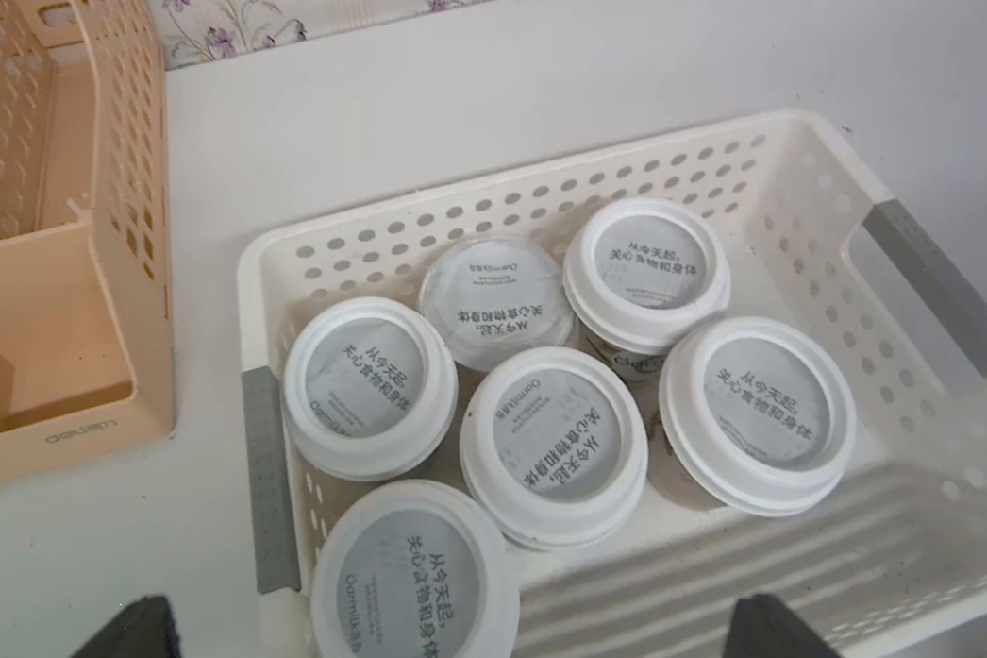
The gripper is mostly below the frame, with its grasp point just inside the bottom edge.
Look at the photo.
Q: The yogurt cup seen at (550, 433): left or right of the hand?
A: right
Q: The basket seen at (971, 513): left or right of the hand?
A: right
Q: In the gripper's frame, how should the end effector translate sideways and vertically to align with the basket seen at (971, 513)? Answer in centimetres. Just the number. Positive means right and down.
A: 22.0, 12.1
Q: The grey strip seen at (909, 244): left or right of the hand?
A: right
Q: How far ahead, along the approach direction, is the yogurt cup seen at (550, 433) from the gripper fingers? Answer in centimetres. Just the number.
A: 13.0
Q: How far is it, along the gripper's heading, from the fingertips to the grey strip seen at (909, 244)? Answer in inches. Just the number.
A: 7.4
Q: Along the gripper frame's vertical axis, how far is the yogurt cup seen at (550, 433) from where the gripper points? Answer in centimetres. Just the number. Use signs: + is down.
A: 7.7
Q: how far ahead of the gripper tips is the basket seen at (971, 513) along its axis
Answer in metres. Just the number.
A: 0.133
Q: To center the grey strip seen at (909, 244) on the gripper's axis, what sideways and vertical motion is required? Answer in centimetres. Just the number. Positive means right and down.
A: 19.8, 2.9
